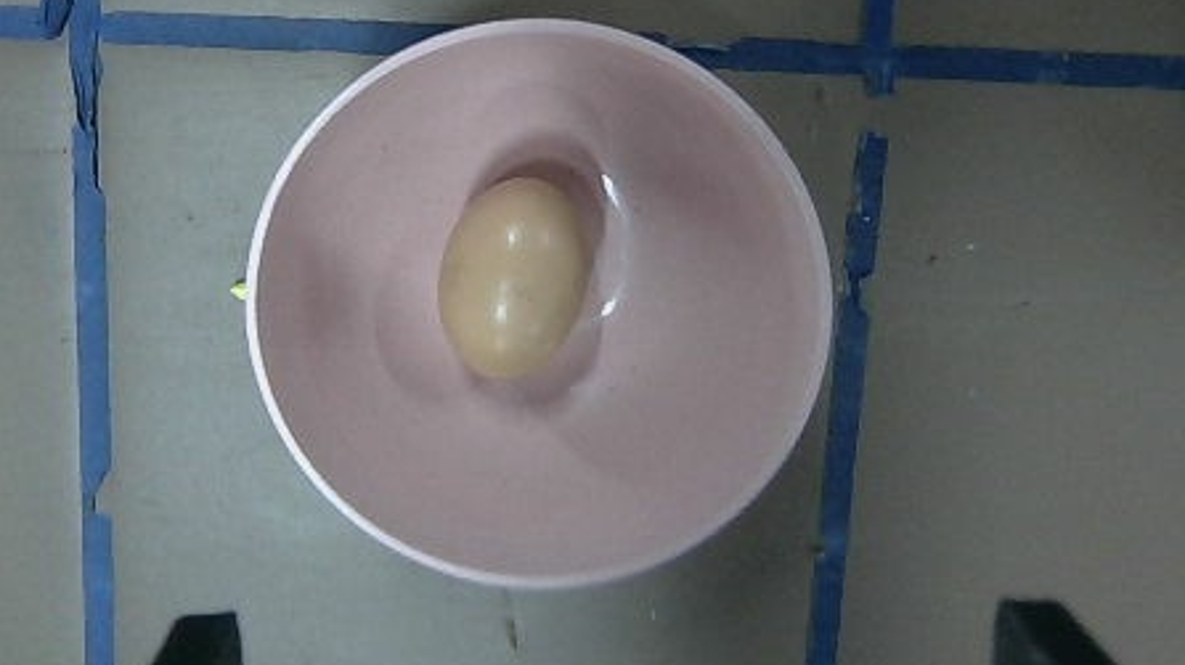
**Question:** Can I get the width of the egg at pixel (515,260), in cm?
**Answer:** ~4 cm

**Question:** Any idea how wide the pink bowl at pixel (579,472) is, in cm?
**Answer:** ~15 cm

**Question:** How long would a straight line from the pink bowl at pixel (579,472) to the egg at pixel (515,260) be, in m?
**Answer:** ~0.06 m

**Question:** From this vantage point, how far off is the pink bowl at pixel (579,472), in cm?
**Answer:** ~35 cm

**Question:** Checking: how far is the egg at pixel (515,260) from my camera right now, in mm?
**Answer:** ~337 mm

